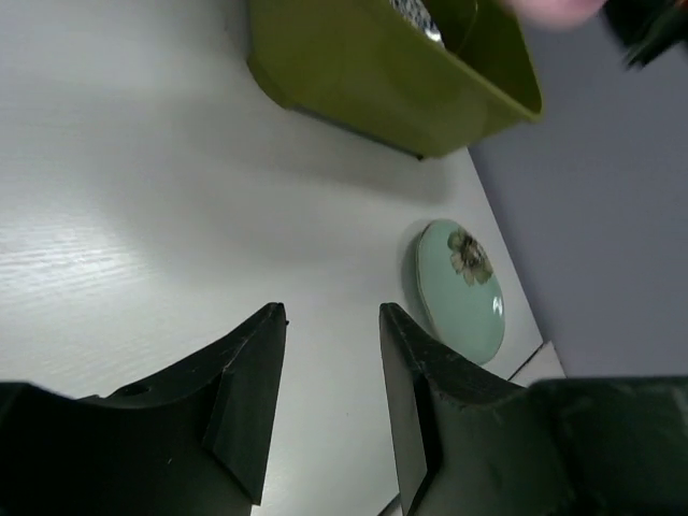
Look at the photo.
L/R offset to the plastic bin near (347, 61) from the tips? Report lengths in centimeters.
0.8 right
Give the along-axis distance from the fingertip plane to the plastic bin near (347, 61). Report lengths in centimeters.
30.8
